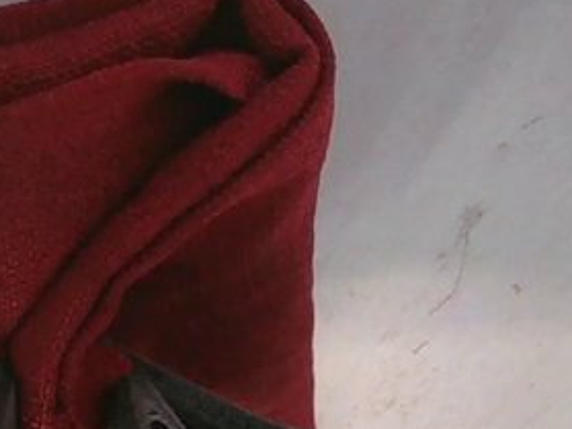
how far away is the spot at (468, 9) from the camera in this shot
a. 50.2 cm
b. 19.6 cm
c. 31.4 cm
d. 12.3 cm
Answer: b.
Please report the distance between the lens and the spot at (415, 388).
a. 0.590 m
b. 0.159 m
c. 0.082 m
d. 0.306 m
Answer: d.
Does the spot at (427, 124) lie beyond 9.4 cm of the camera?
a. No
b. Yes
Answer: b.
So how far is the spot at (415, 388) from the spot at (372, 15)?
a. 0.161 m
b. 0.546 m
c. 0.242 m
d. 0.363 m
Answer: a.
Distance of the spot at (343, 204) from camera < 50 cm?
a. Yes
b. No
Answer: a.
